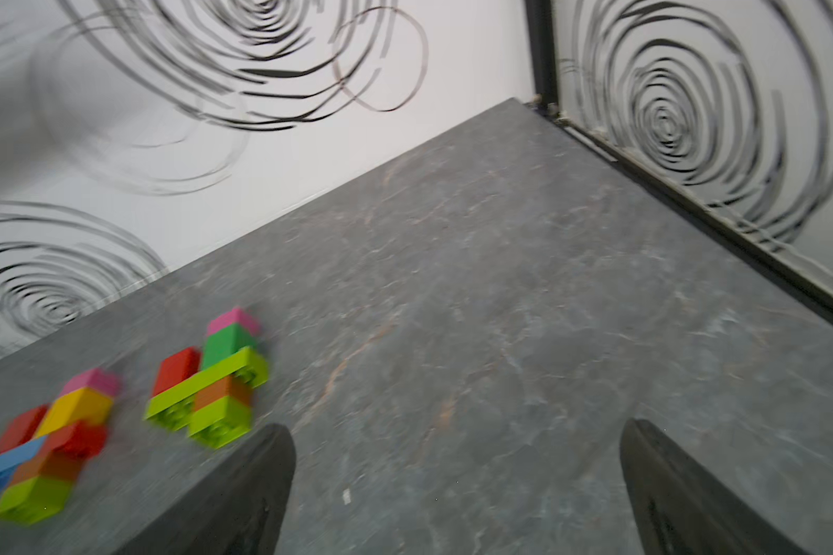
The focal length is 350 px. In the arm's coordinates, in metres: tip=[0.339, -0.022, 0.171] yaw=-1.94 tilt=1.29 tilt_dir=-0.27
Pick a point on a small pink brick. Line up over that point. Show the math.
Small pink brick: at (237, 315)
Going straight down, the gripper lands at: (548, 545)
Gap right in the image ≈ -0.279 m
Gap up in the image ≈ 0.177 m
Image right, in the arm's axes = (cos(yaw), sin(yaw)) = (cos(-1.94), sin(-1.94)) = (-0.361, -0.933)
Image up, in the arm's axes = (-sin(yaw), cos(yaw)) = (0.933, -0.361)
Move = gap right × image right + gap up × image up = -0.279 × (-0.361, -0.933) + 0.177 × (0.933, -0.361) = (0.266, 0.196) m
Target = tip + move = (0.339, -0.022) + (0.266, 0.196) = (0.605, 0.174) m
Distance to move = √(0.266² + 0.196²) = 0.330 m
Lined up before moving (within 0.02 m)? 0.330 ≥ 0.02, so no
